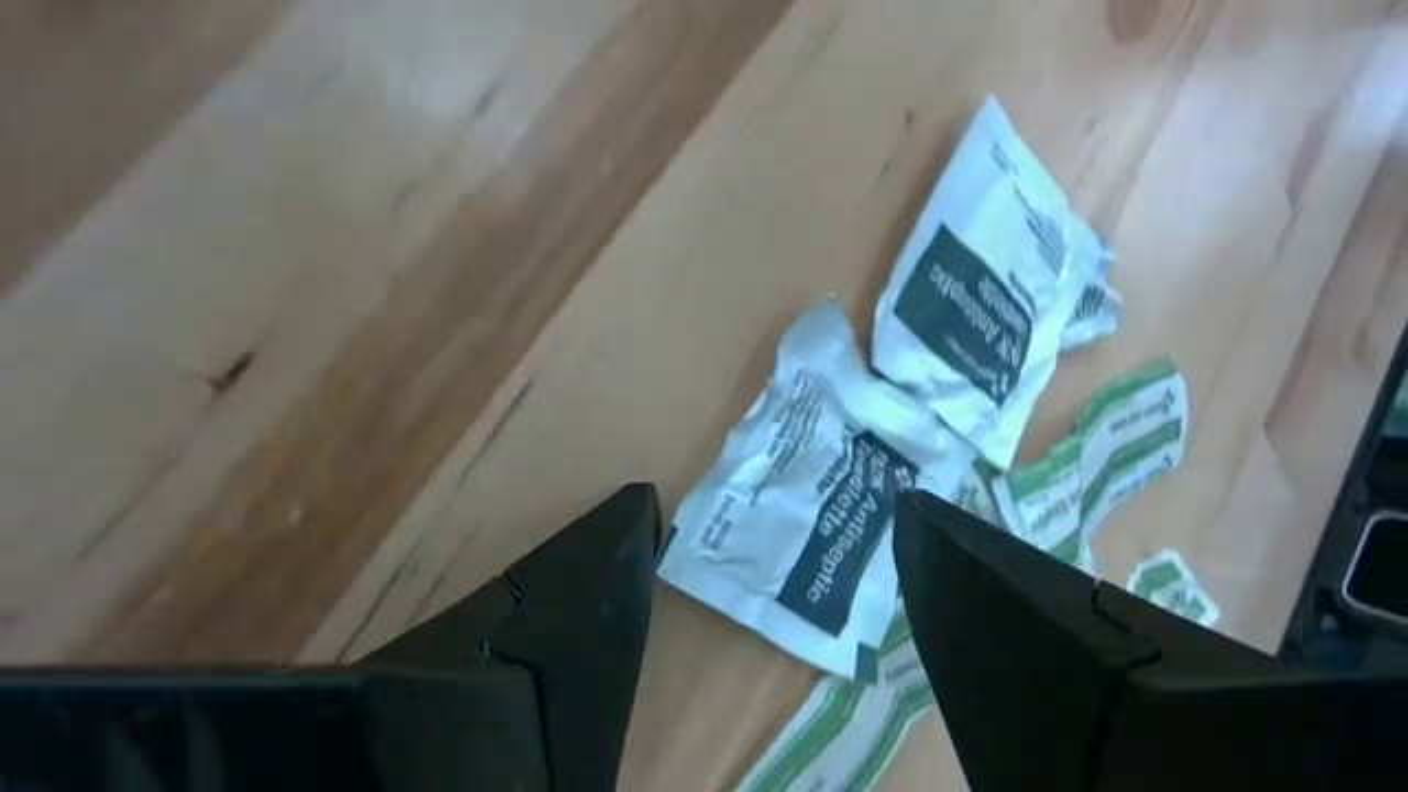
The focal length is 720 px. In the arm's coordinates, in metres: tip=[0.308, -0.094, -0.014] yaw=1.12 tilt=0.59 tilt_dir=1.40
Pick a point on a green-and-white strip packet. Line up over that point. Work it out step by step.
Green-and-white strip packet: pixel (1059, 496)
Where the gripper would land: (757, 521)
Gap right in the image ≈ 0.087 m
Gap up in the image ≈ -0.012 m (as if seen from straight overhead; perspective puts the point's pixel above the landing spot)
Image right, in the arm's axes = (cos(yaw), sin(yaw)) = (cos(1.12), sin(1.12)) = (0.436, 0.900)
Image up, in the arm's axes = (-sin(yaw), cos(yaw)) = (-0.900, 0.436)
Move = gap right × image right + gap up × image up = 0.087 × (0.436, 0.900) + (-0.012) × (-0.900, 0.436) = (0.049, 0.073) m
New position = tip + move = (0.308, -0.094) + (0.049, 0.073) = (0.357, -0.021) m
Length of the move = √(0.049² + 0.073²) = 0.088 m
Lined up to begin with (within 0.02 m)? 0.088 ≥ 0.02, so no
